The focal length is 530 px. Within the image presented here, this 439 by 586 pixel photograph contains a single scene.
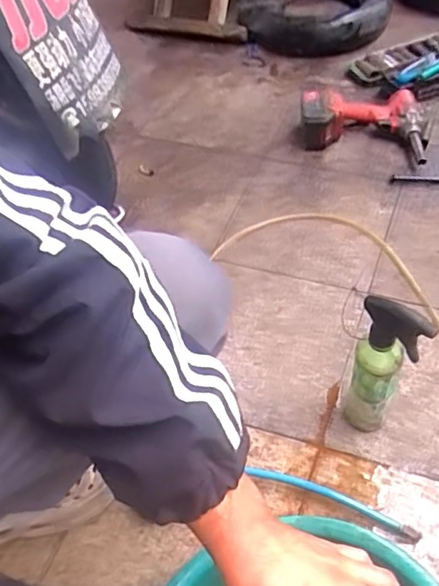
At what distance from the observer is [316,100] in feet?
3.70

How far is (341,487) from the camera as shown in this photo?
69.0cm

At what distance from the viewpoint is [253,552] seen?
375 mm

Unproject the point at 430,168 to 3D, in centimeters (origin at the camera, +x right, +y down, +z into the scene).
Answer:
(43.0, -24.9, 107.6)

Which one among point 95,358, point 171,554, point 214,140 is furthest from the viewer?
point 214,140

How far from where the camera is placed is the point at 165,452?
35.5 centimetres

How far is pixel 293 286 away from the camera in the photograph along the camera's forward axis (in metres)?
0.94

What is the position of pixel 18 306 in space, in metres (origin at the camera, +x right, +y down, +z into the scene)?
(-0.118, 0.010, 0.330)

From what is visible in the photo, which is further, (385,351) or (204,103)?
(204,103)

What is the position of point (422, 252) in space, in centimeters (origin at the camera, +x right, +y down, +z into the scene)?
(37.0, -7.4, 94.6)

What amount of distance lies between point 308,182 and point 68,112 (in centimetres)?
52.3

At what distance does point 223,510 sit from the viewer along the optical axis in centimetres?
37.4

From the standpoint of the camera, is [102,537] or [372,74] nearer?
[102,537]

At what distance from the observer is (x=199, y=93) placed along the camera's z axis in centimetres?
135.7

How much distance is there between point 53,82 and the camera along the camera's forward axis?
2.279 feet

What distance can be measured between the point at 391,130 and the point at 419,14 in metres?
0.50

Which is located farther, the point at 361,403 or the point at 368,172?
the point at 368,172

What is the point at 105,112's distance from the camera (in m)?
0.75

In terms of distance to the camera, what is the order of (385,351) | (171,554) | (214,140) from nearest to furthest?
1. (385,351)
2. (171,554)
3. (214,140)

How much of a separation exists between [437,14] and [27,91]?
44.16 inches

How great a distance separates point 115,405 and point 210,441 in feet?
0.23

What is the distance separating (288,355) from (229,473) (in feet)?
1.58

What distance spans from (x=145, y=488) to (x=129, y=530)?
0.38 metres
